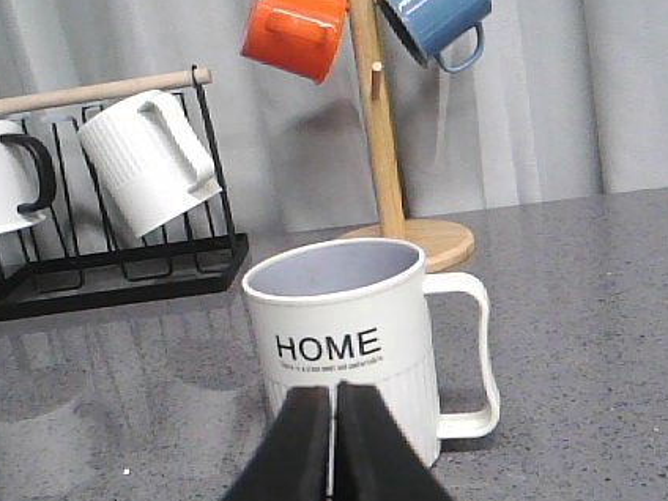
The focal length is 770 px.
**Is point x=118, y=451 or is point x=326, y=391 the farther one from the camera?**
point x=118, y=451

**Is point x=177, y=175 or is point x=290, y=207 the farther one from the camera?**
point x=290, y=207

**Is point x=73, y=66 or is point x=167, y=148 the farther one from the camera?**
point x=73, y=66

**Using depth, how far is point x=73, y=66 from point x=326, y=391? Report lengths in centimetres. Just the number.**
76.9

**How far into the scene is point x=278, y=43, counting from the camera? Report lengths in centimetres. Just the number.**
60.7

